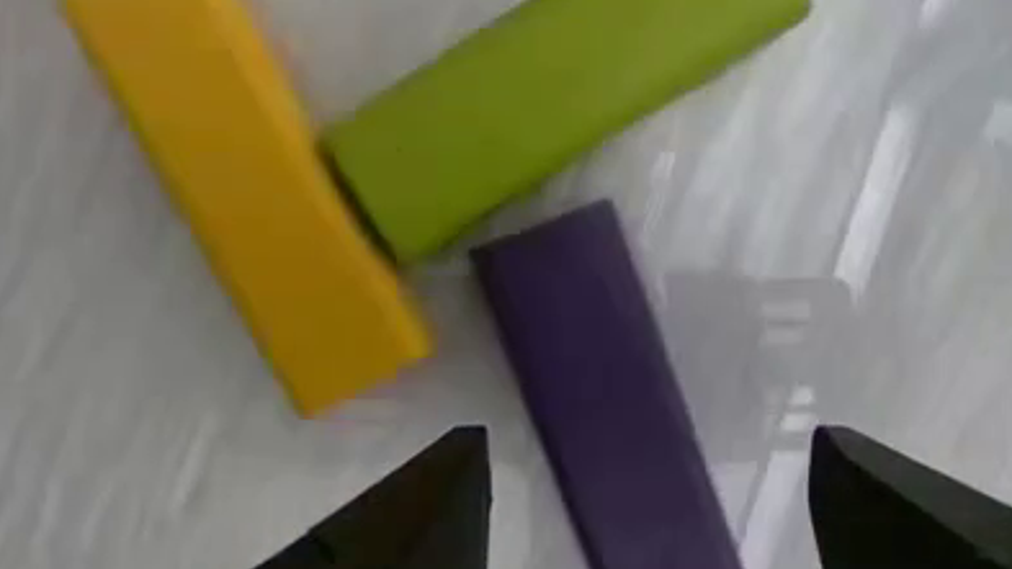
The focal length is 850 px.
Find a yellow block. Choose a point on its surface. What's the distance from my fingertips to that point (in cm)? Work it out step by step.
Where the fingertips would meet: pixel (640, 475), depth ≈ 10.9 cm
Yellow block: pixel (240, 158), depth ≈ 12.9 cm
Forward = object depth − fingertip depth = 12.9 − 10.9 = 2.0 cm
Right of the fingertips ≈ -5.9 cm
Down from the fingertips ≈ -4.5 cm
Distance = √(forward² + right² + down²) = √(2.0² + (-5.9)² + (-4.5)²) = 7.7 cm
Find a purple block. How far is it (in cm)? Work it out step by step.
Location: (614, 431)
Opposite edges: (548, 461), (686, 410)
Apparent span = √((686 − 548)² + (461 − 410)²) = 147 px
Actual span ≈ 2.4 cm
Distance from the camera = focal length × actual span / apparent span = 850 × 2.4 / 147 = 13.9 cm
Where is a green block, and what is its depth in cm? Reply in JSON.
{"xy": [562, 55], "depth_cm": 12.8}
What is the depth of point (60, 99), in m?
0.142
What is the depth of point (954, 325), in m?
0.151
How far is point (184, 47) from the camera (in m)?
0.126
